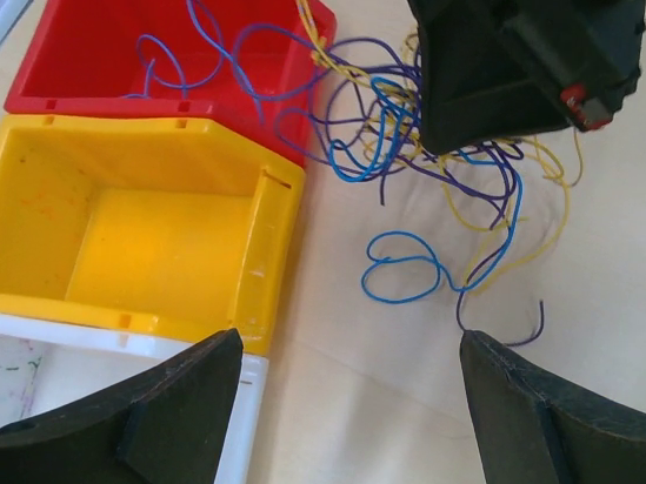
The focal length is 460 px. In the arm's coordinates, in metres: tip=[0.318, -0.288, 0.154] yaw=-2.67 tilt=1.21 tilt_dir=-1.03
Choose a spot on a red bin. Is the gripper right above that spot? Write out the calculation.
Red bin: at (106, 106)
Spot straight below the gripper: (398, 384)
Offset right in the image ≈ -0.156 m
Offset up in the image ≈ 0.152 m
Image right, in the arm's axes = (cos(yaw), sin(yaw)) = (cos(-2.67), sin(-2.67)) = (-0.891, -0.454)
Image up, in the arm's axes = (-sin(yaw), cos(yaw)) = (0.454, -0.891)
Move = offset right × image right + offset up × image up = -0.156 × (-0.891, -0.454) + 0.152 × (0.454, -0.891) = (0.208, -0.065) m
Target = tip + move = (0.318, -0.288) + (0.208, -0.065) = (0.526, -0.353) m
Length of the move = √(0.208² + (-0.065)²) = 0.218 m
Lined up (within 0.02 m)? 0.218 ≥ 0.02, so no
